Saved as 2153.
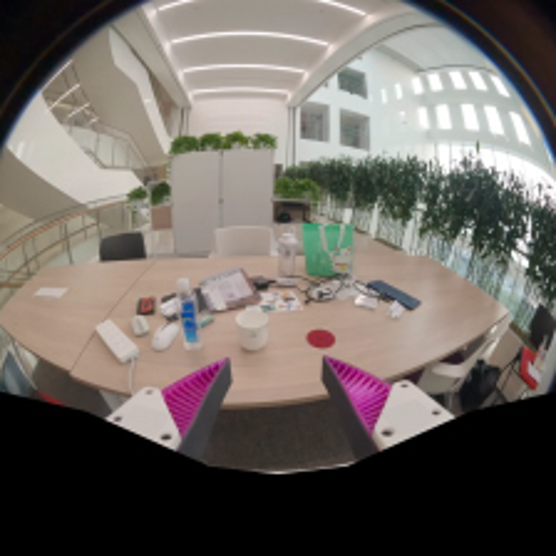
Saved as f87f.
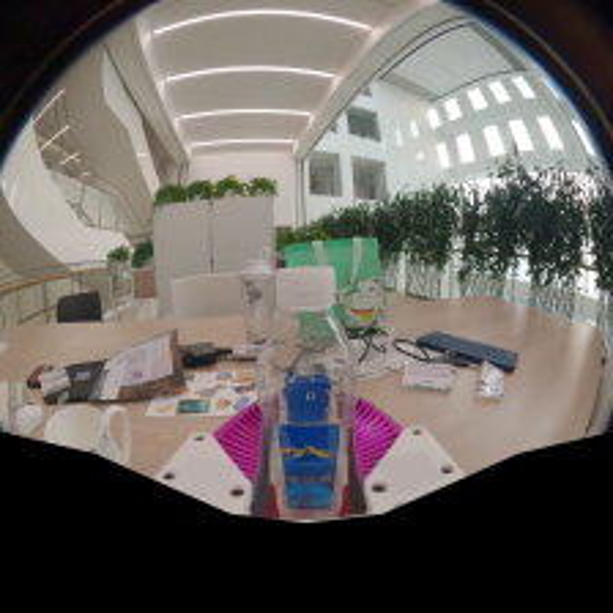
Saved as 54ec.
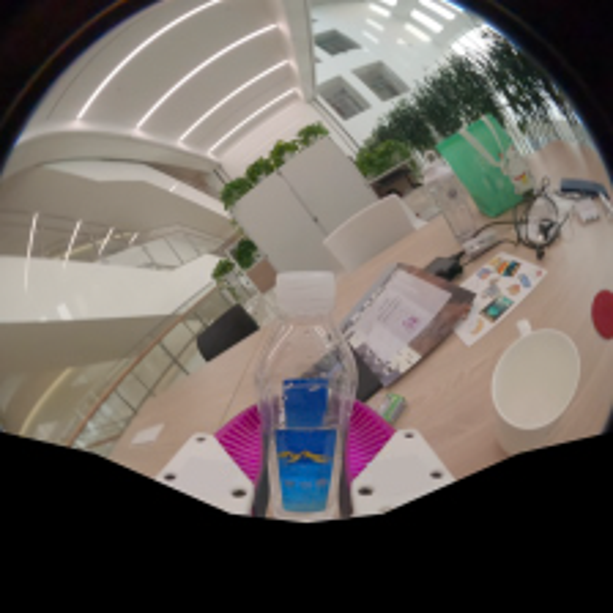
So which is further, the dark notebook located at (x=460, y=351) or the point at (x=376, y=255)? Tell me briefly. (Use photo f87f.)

The farther one is the point at (x=376, y=255).

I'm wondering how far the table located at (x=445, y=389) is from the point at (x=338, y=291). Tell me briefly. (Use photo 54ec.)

approx 0.60 m

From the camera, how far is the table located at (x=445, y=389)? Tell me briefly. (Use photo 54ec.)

Its depth is about 0.26 m.

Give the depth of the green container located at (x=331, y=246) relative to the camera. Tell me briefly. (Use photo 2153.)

It's about 1.03 m away.

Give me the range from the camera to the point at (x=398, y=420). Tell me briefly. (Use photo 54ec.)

The camera is 0.27 m from the point at (x=398, y=420).

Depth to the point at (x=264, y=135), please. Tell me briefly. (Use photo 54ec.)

Estimated at 6.02 m.

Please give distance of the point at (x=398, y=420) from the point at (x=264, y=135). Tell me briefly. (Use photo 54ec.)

It comes to 8.09 m.

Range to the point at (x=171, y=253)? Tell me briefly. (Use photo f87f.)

The camera is 2.48 m from the point at (x=171, y=253).

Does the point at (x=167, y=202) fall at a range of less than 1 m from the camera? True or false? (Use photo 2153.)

False

